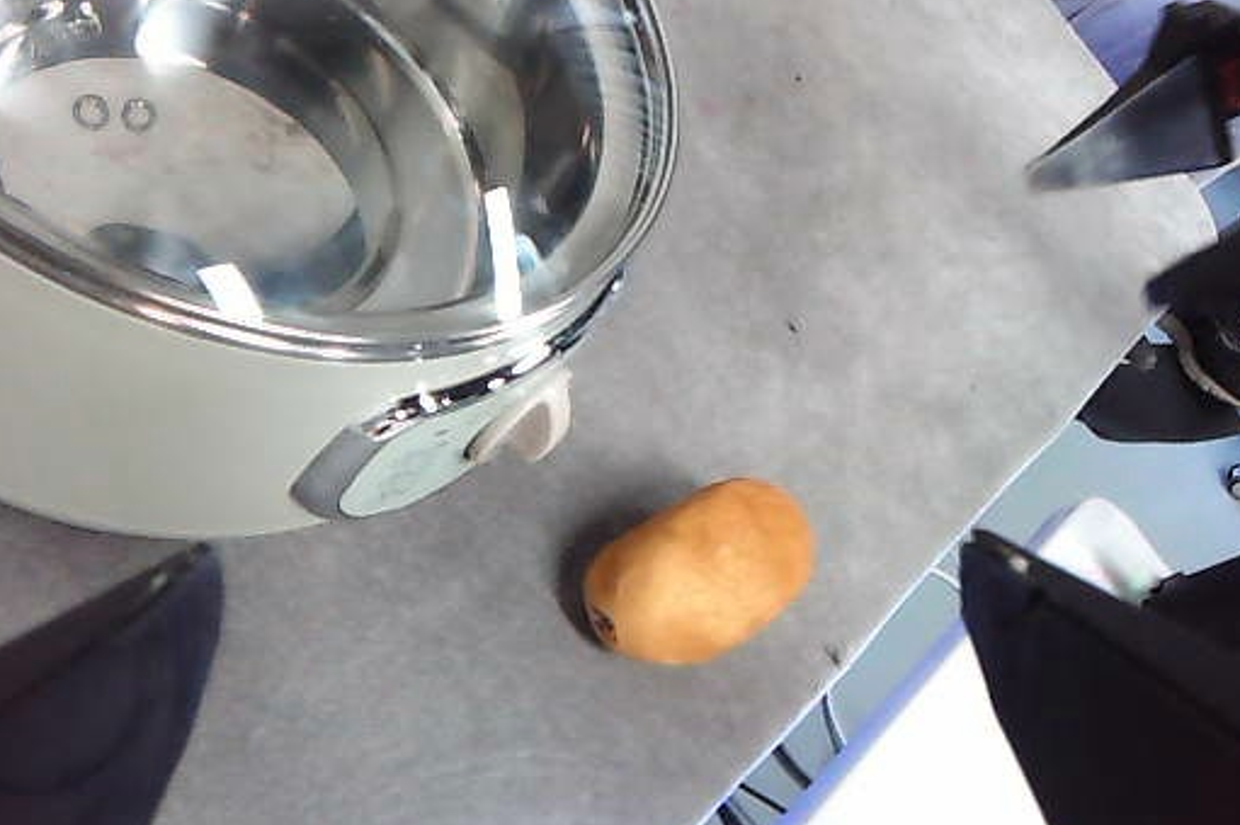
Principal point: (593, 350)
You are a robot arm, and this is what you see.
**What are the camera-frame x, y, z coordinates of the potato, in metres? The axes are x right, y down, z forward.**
(0.035, 0.082, 0.394)

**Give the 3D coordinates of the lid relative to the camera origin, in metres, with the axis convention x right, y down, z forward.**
(-0.114, -0.107, 0.403)

